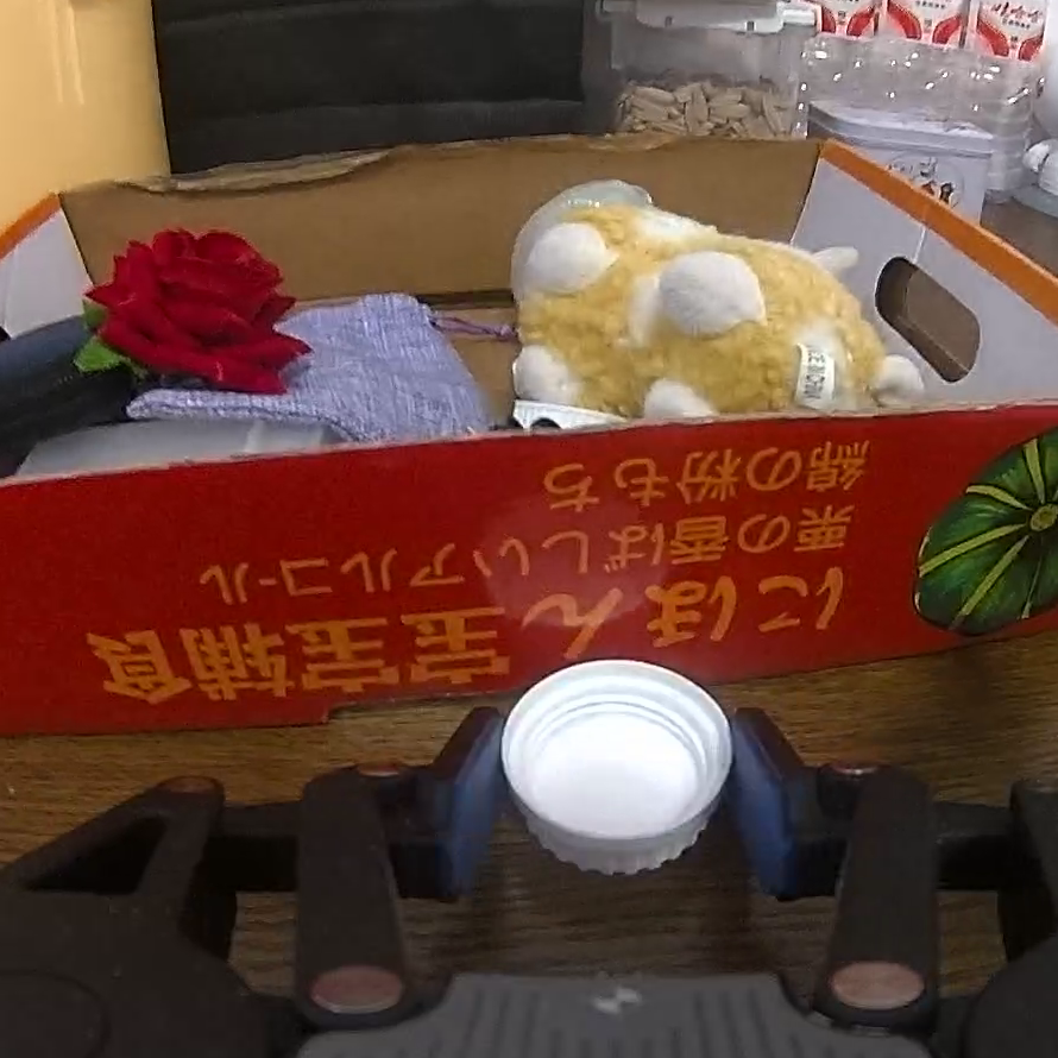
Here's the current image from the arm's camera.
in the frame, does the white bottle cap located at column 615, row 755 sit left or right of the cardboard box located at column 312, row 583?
Right
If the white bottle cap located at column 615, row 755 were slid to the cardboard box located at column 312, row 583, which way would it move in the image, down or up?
Up
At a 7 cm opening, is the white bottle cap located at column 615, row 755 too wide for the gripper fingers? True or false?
False
